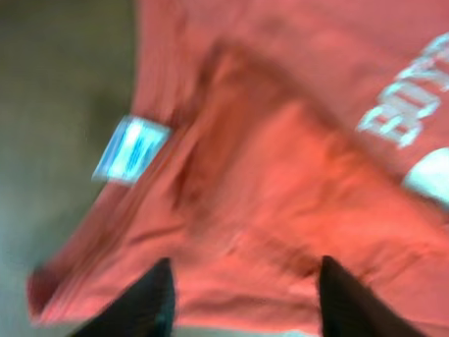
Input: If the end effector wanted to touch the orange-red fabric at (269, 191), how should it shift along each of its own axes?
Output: 1.4 cm right, then 3.8 cm down, then 10.9 cm forward
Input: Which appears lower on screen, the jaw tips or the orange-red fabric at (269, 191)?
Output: The jaw tips
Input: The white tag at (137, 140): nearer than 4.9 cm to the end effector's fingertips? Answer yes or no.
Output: No
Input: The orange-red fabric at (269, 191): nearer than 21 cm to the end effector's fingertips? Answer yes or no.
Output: Yes
